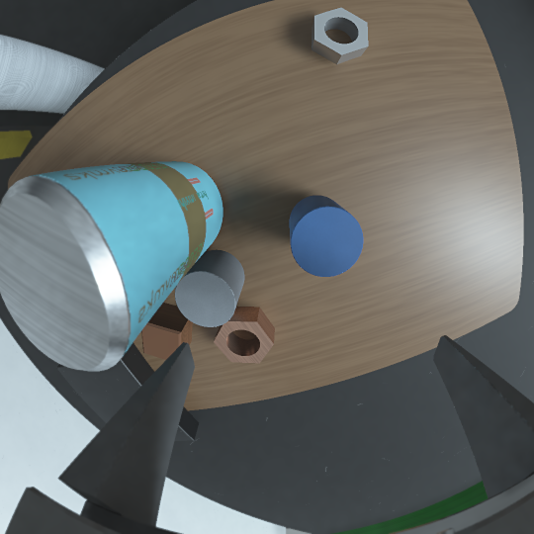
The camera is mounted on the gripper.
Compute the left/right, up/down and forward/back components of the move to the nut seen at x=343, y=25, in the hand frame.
0.021 m right / 0.170 m up / 0.080 m forward.
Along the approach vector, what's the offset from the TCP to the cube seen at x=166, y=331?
0.054 m.
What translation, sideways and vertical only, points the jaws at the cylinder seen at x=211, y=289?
0.057 m left / 0.006 m up.
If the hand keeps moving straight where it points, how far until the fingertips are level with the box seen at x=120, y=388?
0.058 m.
